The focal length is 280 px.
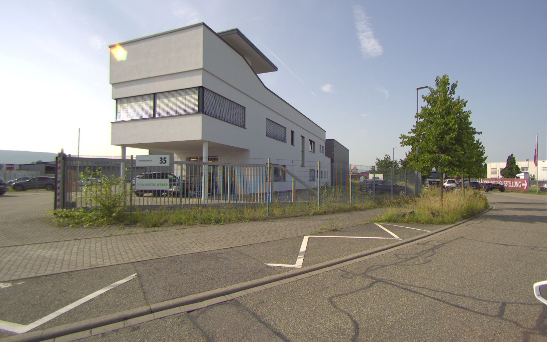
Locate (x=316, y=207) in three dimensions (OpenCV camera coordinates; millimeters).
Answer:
(1662, 1345, 11542)

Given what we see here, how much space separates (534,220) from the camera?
9.88 m

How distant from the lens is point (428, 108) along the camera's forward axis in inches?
471

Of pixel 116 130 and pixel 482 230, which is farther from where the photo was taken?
pixel 116 130

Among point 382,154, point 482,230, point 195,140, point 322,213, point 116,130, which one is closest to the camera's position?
point 482,230

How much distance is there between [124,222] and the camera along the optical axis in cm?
856

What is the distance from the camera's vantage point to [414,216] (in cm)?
996

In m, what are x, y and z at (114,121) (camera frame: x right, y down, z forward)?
(-10.98, -3.36, 19.06)

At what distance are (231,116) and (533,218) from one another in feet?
55.2

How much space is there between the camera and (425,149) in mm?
12258

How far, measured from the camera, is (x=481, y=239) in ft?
22.5

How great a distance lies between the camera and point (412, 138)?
1254 centimetres

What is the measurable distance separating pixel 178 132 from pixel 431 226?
14075 mm

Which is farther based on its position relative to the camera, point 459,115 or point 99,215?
point 459,115

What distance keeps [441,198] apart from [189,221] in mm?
10396

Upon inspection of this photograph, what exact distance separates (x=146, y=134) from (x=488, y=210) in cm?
1939

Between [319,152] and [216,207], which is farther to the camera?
[319,152]

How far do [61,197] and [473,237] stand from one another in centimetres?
1259

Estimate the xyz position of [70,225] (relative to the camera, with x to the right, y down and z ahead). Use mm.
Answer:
(-5808, 1416, 7931)

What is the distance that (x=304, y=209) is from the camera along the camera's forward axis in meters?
11.4

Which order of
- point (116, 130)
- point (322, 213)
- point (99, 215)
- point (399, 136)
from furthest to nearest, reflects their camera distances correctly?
point (116, 130) > point (399, 136) > point (322, 213) > point (99, 215)

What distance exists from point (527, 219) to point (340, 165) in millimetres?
7135

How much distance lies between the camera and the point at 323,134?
1837 inches
